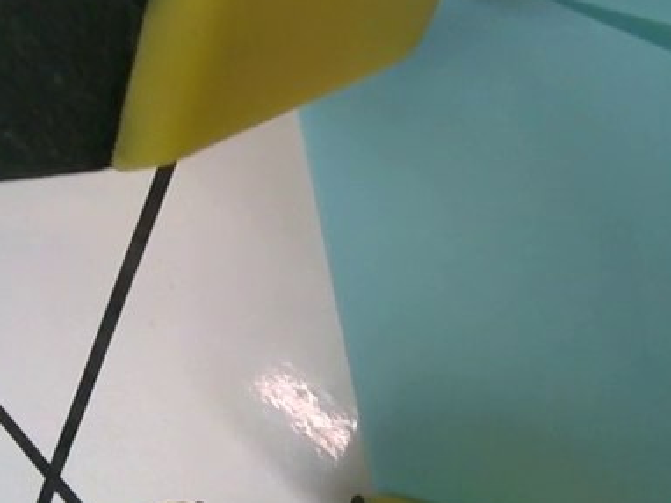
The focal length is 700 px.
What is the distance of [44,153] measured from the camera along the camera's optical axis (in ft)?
0.16

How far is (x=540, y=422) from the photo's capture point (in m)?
0.09

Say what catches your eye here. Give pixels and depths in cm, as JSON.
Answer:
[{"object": "sheet", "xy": [547, 238], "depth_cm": 8.6}]

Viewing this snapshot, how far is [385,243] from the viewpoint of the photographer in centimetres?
9.7

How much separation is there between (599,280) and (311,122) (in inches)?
1.78

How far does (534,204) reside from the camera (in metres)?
0.09

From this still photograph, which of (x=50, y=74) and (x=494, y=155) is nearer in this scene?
(x=50, y=74)

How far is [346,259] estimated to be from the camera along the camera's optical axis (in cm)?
10.1

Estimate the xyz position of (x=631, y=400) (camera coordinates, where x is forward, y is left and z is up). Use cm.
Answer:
(8.2, -3.3, -1.7)

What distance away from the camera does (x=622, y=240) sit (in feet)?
0.27

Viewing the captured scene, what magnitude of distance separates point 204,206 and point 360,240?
0.098 feet

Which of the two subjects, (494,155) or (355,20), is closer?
(355,20)

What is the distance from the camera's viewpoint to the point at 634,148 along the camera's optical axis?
81mm

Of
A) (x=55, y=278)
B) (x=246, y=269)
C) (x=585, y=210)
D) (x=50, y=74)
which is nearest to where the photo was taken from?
(x=50, y=74)

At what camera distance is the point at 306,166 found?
104 mm

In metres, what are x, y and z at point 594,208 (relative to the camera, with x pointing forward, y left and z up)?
(0.083, -0.030, 0.005)

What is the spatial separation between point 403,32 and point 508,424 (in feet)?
0.16

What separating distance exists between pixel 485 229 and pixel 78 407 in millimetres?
90
